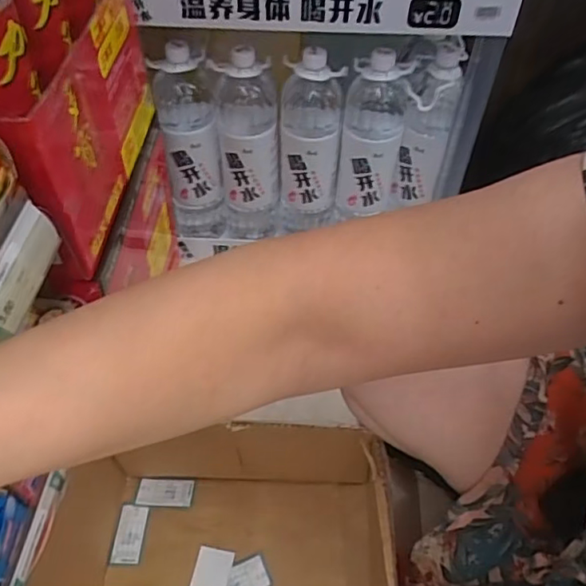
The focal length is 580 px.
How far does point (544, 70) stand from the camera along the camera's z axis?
93.7 centimetres

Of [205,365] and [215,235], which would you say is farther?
[215,235]

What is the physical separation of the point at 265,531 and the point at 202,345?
0.432 meters

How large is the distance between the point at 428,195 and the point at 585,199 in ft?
2.203

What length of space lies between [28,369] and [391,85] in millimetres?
688

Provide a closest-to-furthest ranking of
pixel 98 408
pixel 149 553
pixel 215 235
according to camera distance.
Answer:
pixel 98 408
pixel 149 553
pixel 215 235

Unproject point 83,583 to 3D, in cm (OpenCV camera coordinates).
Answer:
(-20.5, 28.4, 56.7)

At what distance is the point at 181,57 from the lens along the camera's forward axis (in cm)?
74.4

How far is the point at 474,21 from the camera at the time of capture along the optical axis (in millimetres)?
666

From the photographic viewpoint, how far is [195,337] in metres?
0.239

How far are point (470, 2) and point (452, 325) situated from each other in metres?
0.537

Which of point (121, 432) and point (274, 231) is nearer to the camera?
point (121, 432)

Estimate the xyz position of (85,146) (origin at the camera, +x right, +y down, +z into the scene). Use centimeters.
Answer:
(-17.8, -12.6, 49.7)

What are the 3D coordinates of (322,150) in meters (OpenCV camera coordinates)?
(0.043, -0.202, 0.823)

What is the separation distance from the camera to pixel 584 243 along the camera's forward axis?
22.7 centimetres

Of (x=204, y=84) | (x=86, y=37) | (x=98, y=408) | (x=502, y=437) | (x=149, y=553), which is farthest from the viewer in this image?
(x=204, y=84)

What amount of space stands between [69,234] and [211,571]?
0.351 meters

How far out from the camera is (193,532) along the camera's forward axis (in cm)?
60.2

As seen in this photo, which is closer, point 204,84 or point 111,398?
point 111,398

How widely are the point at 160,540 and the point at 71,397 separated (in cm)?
43.3

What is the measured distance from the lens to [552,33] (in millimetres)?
877

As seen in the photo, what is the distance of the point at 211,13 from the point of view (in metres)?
0.662

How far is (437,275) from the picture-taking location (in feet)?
0.779
